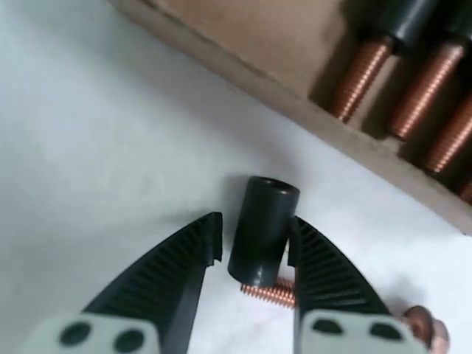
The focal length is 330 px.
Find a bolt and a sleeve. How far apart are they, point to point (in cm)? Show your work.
Bolt: pixel (267, 294), depth: about 12.0 cm
Sleeve: pixel (265, 222), depth: about 10.7 cm
Gap in the image plane: about 2.8 cm
Depth gap = 12.0 - 10.7 = 1.3 cm
Total distance = sqrt(gap in the image plane^2 + depth gap^2) = sqrt(2.8^2 + 1.3^2) = 3.1 cm
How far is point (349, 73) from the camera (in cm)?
10.6
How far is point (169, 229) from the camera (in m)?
0.121
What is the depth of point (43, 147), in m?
0.113
